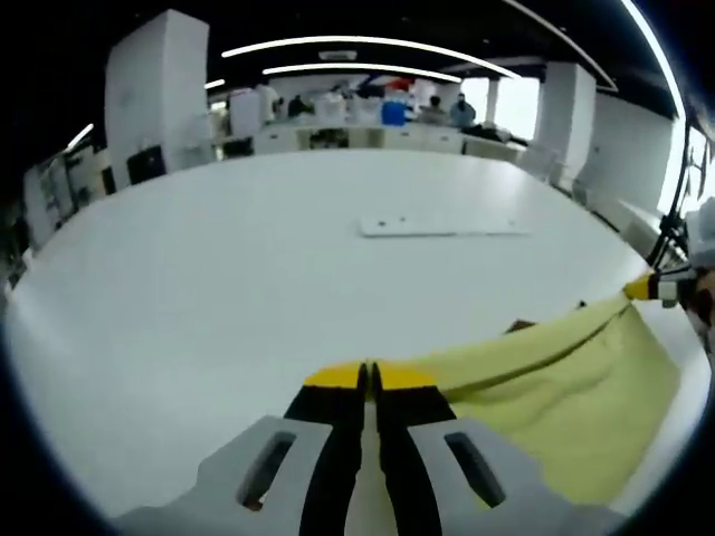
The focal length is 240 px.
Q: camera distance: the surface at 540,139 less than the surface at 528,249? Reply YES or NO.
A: NO
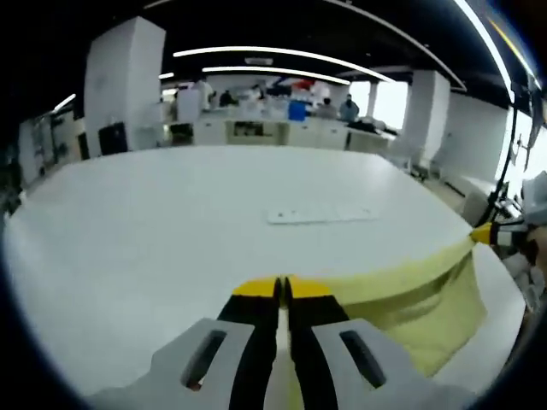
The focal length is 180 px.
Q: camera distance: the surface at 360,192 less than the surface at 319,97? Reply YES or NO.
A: YES
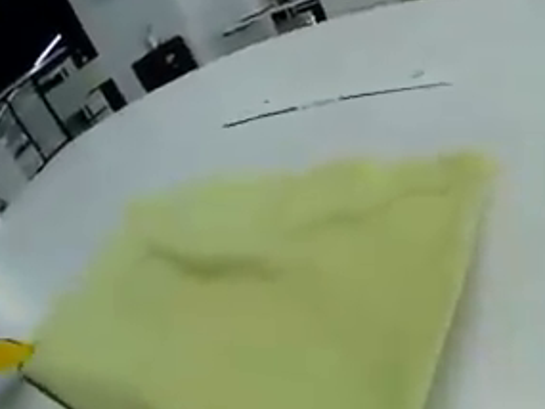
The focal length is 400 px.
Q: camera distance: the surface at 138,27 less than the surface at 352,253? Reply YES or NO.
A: NO
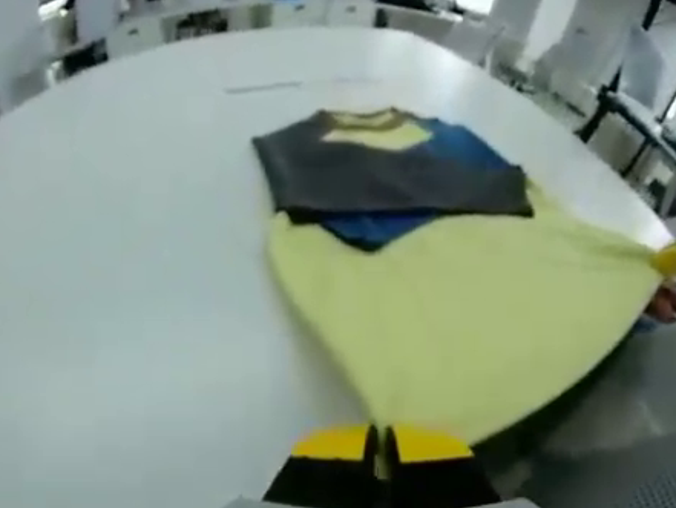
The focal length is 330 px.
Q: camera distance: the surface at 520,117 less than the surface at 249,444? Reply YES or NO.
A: NO
